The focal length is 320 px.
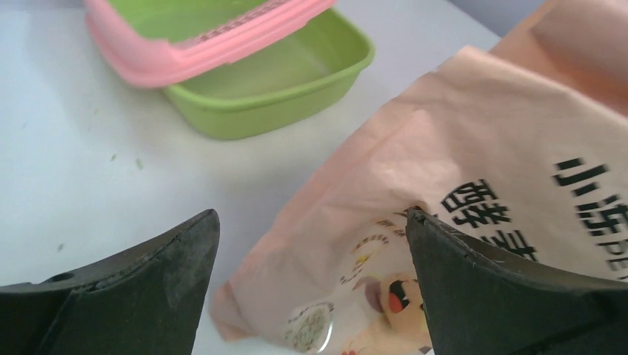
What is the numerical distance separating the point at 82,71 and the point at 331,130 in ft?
1.09

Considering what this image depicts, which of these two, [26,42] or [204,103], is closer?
[204,103]

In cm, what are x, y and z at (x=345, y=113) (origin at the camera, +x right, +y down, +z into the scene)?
(4.2, -9.2, 44.9)

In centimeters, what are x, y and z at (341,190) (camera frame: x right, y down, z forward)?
(1.2, 0.5, 14.4)

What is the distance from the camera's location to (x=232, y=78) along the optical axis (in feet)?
1.47

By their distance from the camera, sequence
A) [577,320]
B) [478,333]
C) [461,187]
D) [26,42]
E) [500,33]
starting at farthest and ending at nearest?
[500,33] > [26,42] > [461,187] > [478,333] > [577,320]

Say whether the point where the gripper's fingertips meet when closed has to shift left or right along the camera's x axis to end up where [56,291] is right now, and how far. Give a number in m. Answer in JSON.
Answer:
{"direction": "left", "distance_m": 0.045}

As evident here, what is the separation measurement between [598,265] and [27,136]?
474mm

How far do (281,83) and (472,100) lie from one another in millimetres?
379

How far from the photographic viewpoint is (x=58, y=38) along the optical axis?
442 millimetres

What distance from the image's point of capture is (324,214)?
0.15 metres

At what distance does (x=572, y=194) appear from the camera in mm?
110

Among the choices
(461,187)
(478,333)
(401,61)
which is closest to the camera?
(478,333)

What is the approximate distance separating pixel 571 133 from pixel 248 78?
41.8 cm

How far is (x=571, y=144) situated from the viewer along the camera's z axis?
10.3 cm

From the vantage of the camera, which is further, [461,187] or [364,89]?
[364,89]

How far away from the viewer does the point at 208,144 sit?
37.2 cm

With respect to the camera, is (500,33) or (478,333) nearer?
(478,333)

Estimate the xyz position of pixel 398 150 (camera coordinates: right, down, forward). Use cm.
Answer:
(3.5, -1.2, 13.4)

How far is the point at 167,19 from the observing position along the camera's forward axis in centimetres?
50.7

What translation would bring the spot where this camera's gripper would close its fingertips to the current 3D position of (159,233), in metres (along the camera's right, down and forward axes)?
(-0.145, 0.033, 0.148)

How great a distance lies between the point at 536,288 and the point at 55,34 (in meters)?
0.61

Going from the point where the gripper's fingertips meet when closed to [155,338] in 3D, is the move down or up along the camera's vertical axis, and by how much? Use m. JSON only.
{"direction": "down", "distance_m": 0.028}

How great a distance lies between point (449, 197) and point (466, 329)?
62 millimetres

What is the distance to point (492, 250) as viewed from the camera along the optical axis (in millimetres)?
95

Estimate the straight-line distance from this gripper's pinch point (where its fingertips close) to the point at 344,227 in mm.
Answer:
16

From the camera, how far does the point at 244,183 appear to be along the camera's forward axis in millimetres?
348
